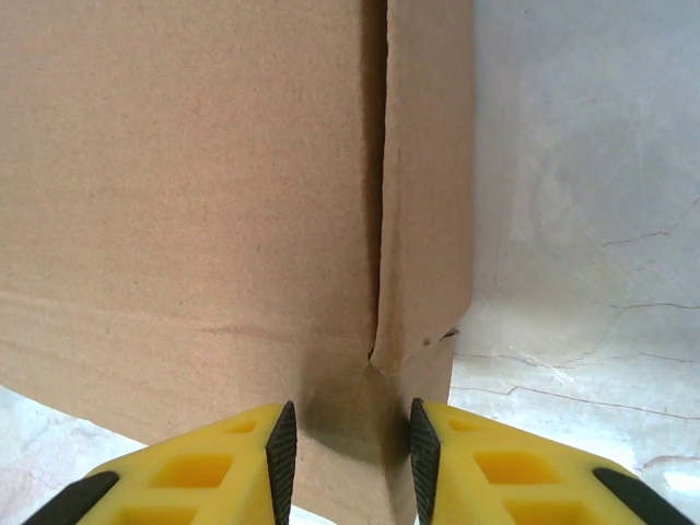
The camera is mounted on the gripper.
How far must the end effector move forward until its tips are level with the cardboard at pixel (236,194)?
2.1 cm.
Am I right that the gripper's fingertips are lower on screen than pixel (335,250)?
Yes.
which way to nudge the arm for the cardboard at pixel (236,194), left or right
Left.
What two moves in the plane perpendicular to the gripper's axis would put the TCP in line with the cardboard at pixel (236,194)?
2.5 cm to the left; 4.5 cm up.
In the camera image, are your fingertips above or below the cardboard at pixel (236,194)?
Below.
